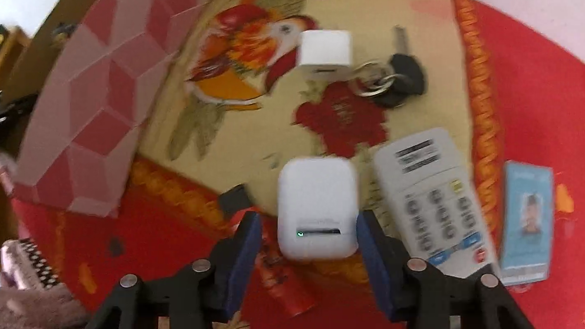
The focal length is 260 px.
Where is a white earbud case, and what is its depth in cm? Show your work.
Position in the image: (317, 209)
Edges: (318, 157), (318, 260)
Size in pixels = 260 - 157 = 103 px
Actual size ≈ 5.2 cm
Depth = focal length * actual size / size in pixels = 260 * 5.2 / 103 = 13.1 cm
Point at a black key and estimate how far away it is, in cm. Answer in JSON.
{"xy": [400, 77], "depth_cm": 15.7}
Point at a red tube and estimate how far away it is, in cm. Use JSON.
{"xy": [287, 281], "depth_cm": 13.0}
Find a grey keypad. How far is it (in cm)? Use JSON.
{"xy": [433, 201], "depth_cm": 12.9}
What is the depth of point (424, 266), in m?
0.073
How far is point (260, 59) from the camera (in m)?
0.184
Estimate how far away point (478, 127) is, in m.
0.152
